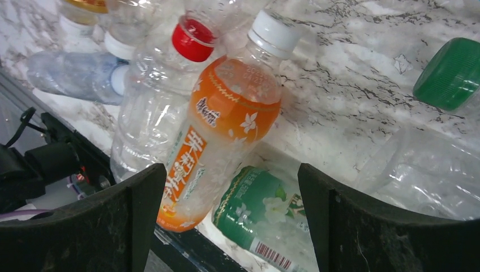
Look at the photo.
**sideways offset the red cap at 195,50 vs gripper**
left by 2.6 cm

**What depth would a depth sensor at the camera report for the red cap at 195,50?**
17.9 cm

